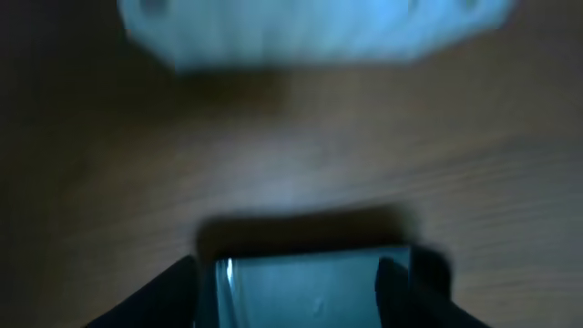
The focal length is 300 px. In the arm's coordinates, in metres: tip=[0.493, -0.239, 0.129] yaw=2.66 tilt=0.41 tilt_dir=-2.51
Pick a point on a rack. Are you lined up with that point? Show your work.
Rack: pixel (309, 27)
Going straight down, the gripper lands at: (264, 191)
Offset right in the picture ≈ 0.030 m
Offset up in the picture ≈ 0.118 m
Picture right, in the arm's axes = (cos(yaw), sin(yaw)) = (cos(2.66), sin(2.66)) = (-0.886, 0.463)
Picture up, in the arm's axes = (-sin(yaw), cos(yaw)) = (-0.463, -0.886)
Move = offset right × picture right + offset up × picture up = 0.030 × (-0.886, 0.463) + 0.118 × (-0.463, -0.886) = (-0.081, -0.091) m
New position = tip + move = (0.493, -0.239) + (-0.081, -0.091) = (0.412, -0.330) m
Distance to move = √((-0.081)² + (-0.091)²) = 0.122 m
Lined up (within 0.02 m)? 0.122 ≥ 0.02, so no
